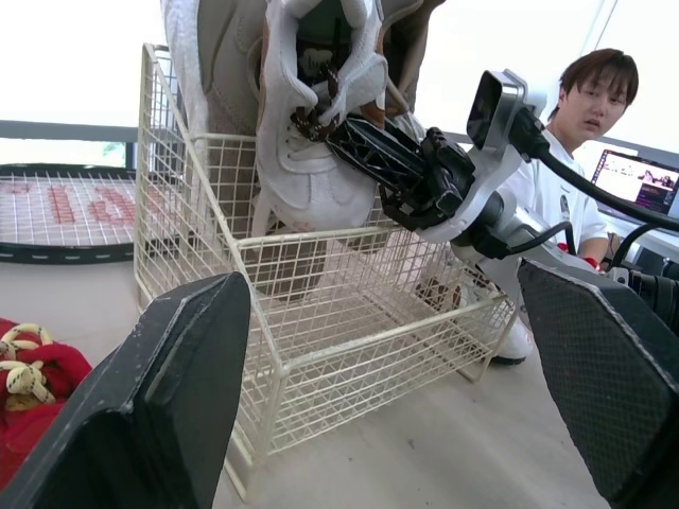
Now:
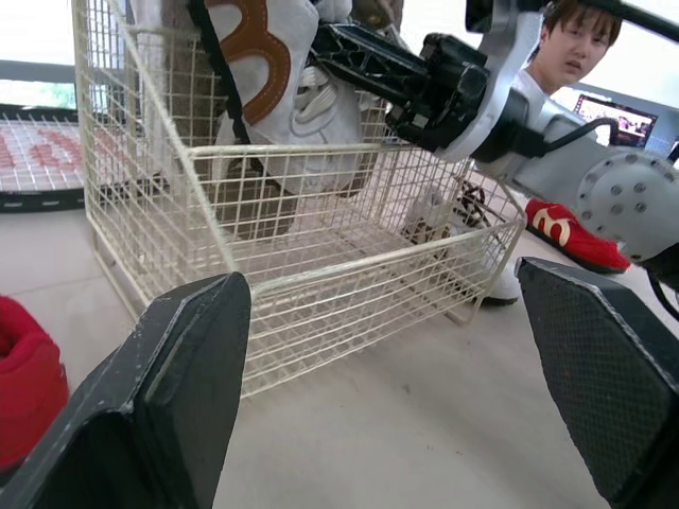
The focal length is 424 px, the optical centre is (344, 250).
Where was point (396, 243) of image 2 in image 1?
[411, 302]
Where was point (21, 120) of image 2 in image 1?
[82, 178]
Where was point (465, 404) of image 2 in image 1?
[473, 463]
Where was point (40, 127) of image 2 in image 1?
[97, 185]
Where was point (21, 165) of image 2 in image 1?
[80, 221]
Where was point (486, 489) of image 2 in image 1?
out of view
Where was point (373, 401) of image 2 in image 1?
[385, 456]
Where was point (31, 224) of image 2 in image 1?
[86, 275]
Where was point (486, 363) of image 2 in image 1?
[496, 423]
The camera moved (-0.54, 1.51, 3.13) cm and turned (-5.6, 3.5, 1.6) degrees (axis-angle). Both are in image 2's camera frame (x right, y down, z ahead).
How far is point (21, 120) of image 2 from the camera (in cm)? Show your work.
In image 1: (82, 178)
Lens distortion: small
Corrected for the turn = (82, 178) rotated by (5.6, -3.5, -1.6) degrees = (36, 139)
Shift in y = 139 − 120 = 19 px
Pixels from centre = 139 − 250 = -111 px
Depth = (focal length × move down − pixels from centre × move ahead) / shift = (424 × 1.51 − (-111) × 3.13) / 19 = (640.24 − (-347.43)) / 19 = 987.67 / 19 = 52.0 cm
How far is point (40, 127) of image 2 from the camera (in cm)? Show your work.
In image 1: (97, 185)
Lens distortion: small
Corrected for the turn = (97, 185) rotated by (5.6, -3.5, -1.6) degrees = (53, 146)
Shift in y = 146 − 127 = 19 px
Pixels from centre = 146 − 250 = -104 px
Depth = (focal length × move down − pixels from centre × move ahead) / shift = (424 × 1.51 − (-104) × 3.13) / 19 = (640.24 − (-325.52)) / 19 = 965.76 / 19 = 50.8 cm
